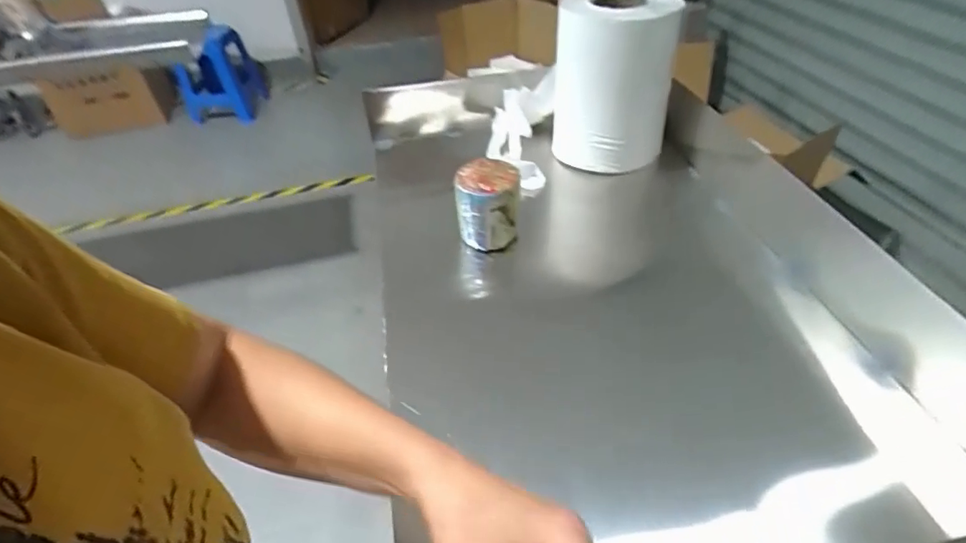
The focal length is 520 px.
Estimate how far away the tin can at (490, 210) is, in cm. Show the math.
Edges: (486, 157), (486, 252)
Real span ≈ 12.7 cm
Span in the image = 252 − 157 = 95 px
Distance from the camera = focal length × real span ÷ span in the image = 520 × 12.7 ÷ 95 = 69.5 cm
